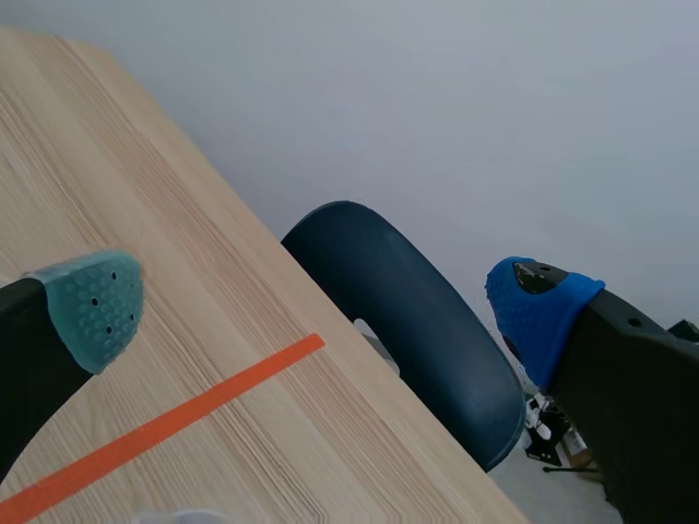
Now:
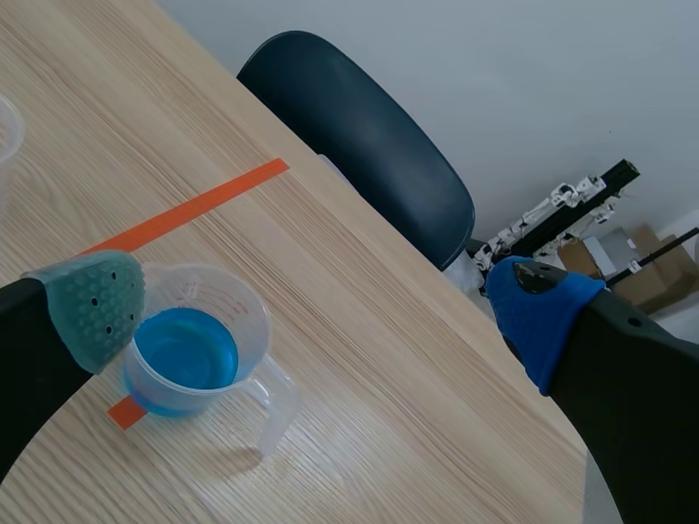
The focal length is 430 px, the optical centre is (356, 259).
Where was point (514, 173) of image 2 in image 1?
hidden
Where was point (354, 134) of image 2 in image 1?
[396, 305]
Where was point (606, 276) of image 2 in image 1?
hidden
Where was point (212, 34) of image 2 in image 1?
[269, 185]
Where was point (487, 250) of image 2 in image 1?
[535, 403]
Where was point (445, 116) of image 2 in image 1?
[489, 265]
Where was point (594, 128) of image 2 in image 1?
[648, 283]
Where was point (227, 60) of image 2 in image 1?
[281, 207]
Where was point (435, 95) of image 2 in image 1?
[479, 246]
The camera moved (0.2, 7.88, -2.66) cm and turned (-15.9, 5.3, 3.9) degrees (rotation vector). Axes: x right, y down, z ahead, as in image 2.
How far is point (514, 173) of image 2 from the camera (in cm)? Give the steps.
Match in image 1: hidden, so can't triangulate
Depth by eye: about 164.4 cm
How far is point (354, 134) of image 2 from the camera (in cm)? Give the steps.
Match in image 1: (396, 305)
Lens distortion: small
Without the rotation = (396, 305) rotated by (15.9, -5.3, -3.9) degrees = (355, 183)
Shift in y = 183 - 134 = 49 px
Pixels from centre = 183 - 259 = -76 px
Depth = (focal length * move down - pixels from centre * move ahead) / shift = (430 * 7.88 - (-76) * (-2.66)) / 49 = (3388.4 - 202.16) / 49 = 3186.24 / 49 = 65.0 cm
